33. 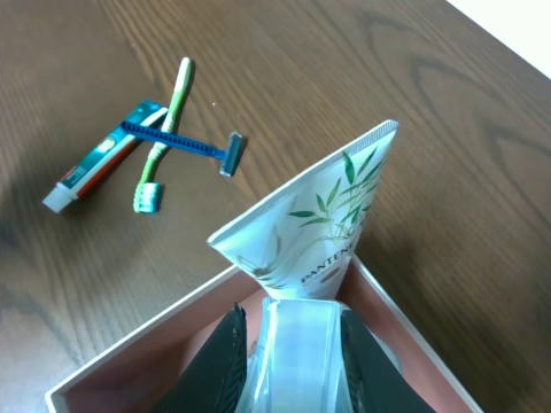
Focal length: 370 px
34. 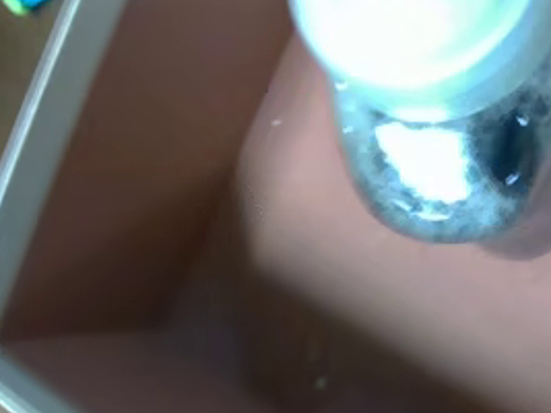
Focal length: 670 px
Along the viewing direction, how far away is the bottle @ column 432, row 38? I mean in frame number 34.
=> 96 mm
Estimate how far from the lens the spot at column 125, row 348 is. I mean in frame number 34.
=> 237 mm
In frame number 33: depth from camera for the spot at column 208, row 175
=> 366 mm
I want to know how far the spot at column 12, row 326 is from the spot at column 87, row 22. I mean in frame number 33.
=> 356 mm
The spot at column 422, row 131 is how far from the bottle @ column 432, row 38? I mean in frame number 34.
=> 22 mm
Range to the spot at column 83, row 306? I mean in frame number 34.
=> 226 mm
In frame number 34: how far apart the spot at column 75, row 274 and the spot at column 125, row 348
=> 35 mm
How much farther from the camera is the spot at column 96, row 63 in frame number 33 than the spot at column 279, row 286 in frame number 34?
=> 187 mm
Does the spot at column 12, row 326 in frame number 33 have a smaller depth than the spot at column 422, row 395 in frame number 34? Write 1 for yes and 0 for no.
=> 0
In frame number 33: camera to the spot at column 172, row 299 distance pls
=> 320 mm
